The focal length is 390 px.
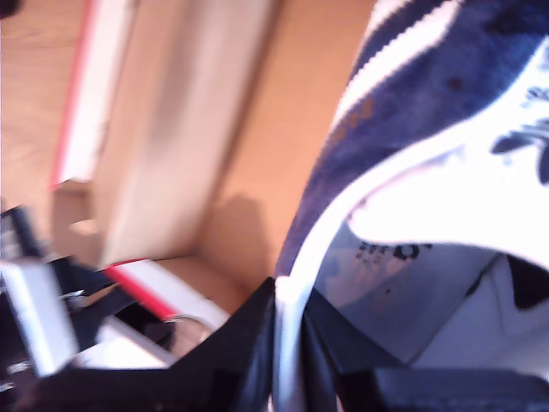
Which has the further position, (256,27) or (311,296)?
(256,27)

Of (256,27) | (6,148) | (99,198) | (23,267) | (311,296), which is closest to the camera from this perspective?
(311,296)

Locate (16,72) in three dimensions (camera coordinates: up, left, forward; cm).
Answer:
(19.7, 38.6, 57.5)

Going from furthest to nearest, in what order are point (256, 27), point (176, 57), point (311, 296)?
point (256, 27) → point (176, 57) → point (311, 296)

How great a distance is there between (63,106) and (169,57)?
294mm

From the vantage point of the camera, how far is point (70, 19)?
1.724 feet

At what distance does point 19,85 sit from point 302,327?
2.095 ft

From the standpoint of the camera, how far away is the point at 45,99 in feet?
1.776

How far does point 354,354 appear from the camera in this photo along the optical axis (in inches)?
3.27

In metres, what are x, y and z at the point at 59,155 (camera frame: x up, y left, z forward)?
(0.061, 0.267, 0.477)

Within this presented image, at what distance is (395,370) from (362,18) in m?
0.351

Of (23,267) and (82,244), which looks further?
(82,244)

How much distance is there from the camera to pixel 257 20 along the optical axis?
0.364m

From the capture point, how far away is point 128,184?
1.096ft

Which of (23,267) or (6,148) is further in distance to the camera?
(6,148)

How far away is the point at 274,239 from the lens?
0.389 metres

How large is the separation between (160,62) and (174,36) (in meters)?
0.023

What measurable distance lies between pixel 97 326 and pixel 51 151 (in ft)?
1.033

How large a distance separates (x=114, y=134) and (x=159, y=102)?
0.174 meters

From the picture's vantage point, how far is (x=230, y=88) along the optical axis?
0.375 meters

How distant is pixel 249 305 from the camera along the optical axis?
0.108 meters

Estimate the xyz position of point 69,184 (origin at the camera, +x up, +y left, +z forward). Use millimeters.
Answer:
(28, 263, 493)

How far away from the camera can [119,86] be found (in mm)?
471
